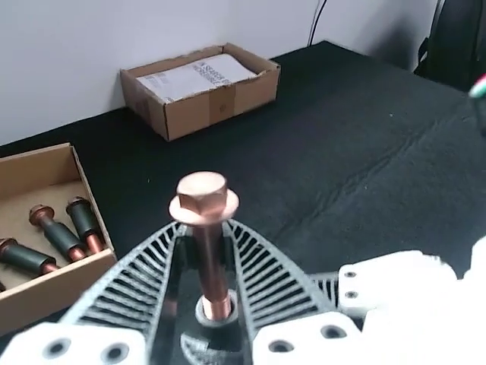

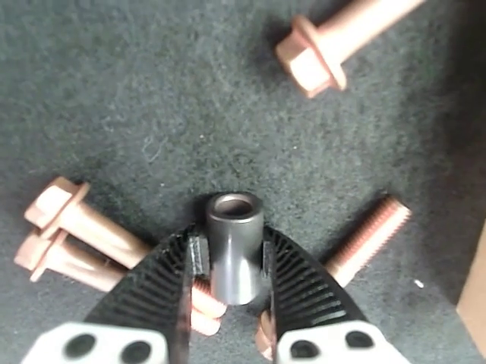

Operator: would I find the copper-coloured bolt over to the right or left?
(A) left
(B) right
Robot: B
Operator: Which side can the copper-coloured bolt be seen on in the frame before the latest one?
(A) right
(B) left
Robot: B
